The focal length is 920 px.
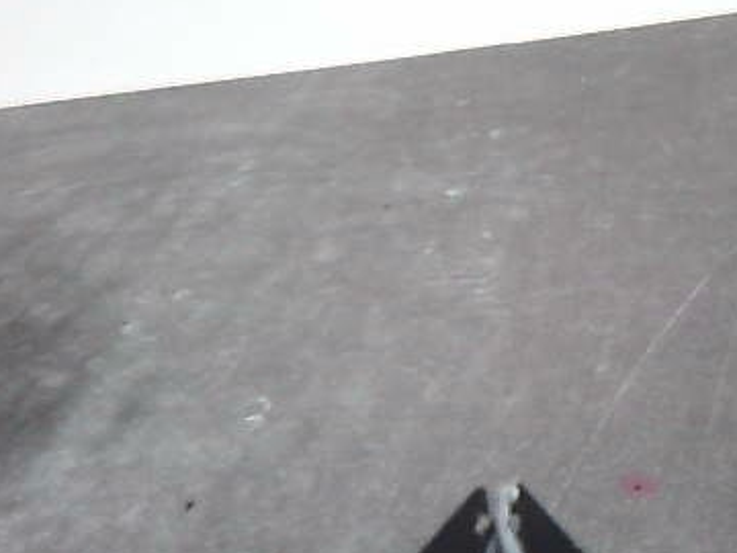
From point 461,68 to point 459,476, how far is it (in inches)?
18.26

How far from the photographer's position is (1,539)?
0.346 metres

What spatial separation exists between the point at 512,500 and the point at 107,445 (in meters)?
0.285

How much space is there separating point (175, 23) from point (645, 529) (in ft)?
2.163

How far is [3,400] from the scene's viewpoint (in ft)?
1.418

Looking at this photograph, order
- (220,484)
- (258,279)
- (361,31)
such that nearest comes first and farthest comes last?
(220,484)
(258,279)
(361,31)

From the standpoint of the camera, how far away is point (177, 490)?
13.67 inches

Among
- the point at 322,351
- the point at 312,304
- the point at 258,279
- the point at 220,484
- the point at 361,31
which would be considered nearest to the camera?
the point at 220,484

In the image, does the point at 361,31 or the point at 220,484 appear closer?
the point at 220,484

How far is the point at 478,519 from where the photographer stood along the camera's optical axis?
0.112 meters

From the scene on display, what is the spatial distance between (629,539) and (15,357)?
31.3cm

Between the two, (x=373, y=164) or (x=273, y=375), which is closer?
(x=273, y=375)

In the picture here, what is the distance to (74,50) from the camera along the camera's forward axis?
2.776 feet

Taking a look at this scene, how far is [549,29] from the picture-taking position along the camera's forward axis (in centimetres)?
74.6

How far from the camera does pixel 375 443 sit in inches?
13.48

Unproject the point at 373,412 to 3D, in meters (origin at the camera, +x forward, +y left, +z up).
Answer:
(0.359, -0.002, -0.053)

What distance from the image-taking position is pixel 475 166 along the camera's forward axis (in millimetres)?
546

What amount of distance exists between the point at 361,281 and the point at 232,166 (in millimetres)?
208

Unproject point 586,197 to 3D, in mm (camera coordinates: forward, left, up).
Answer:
(482, -115, 42)

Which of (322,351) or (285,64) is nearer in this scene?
(322,351)

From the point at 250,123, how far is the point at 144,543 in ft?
1.396

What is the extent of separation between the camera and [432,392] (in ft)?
1.189

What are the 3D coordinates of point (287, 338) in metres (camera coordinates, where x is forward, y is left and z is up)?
(0.422, 0.036, -0.028)
